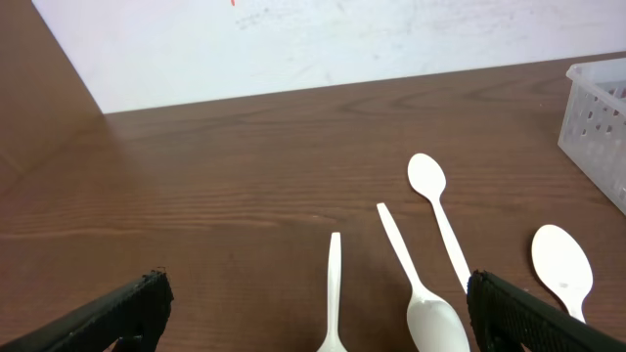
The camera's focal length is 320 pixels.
Operator: Please tell me the depth of the white spoon near column 426, row 177 as seen from the camera. [cm] Answer in JSON.
Robot: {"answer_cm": 34.9}
Operator: From the wrist camera view, is the white handle near column 455, row 253 on the gripper's left side? Answer in JSON.
Robot: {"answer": false}
Operator: Lateral offset direction of the container near column 592, row 140 relative to the TCP: left or right? Answer in JSON.
Robot: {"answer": "right"}
Operator: Which way, and how far, should the hand shift sideways to be centered on the white spoon near column 426, row 177? [cm] Answer in JSON. Use signs: + is right.
Robot: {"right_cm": 12.3}
Operator: How far in the gripper's pointing direction does the container near column 592, row 140 lie beyond the fingertips? [cm] Answer in JSON.
Robot: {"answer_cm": 21.7}
Operator: Compute the distance along the gripper's forward axis from the finger tips to the white handle near column 455, row 253. [cm] Answer in JSON.
Robot: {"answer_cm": 14.7}
